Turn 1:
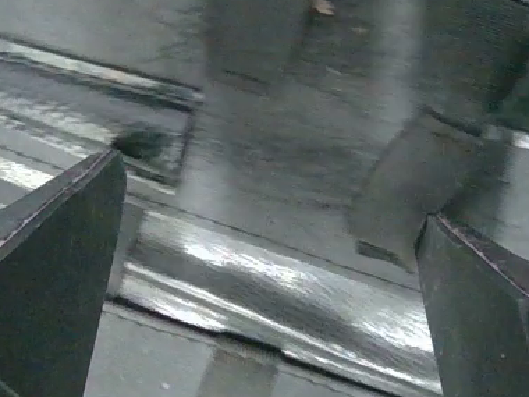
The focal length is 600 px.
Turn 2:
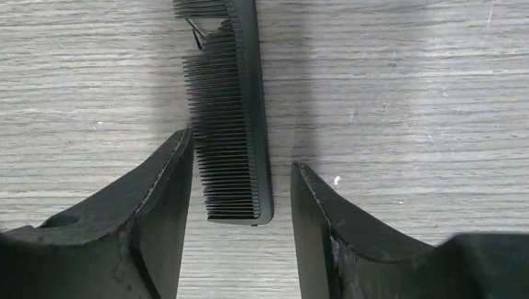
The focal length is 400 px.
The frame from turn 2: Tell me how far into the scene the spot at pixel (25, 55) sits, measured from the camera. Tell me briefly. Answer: Somewhere near 140 mm.
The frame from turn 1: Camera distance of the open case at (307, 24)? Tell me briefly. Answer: I'd say 139 mm.
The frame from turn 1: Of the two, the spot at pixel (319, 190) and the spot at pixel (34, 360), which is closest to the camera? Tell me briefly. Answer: The spot at pixel (34, 360) is closer to the camera.
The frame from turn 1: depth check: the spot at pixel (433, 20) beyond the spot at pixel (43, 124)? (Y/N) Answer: N
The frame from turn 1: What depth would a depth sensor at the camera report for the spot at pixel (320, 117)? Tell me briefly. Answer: I'd say 149 mm.
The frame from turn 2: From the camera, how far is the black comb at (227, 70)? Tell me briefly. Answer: Estimated at 137 mm.
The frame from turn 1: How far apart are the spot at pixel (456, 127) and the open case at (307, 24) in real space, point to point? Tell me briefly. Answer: 44 mm
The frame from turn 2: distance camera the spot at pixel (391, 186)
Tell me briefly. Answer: I'd say 152 mm.
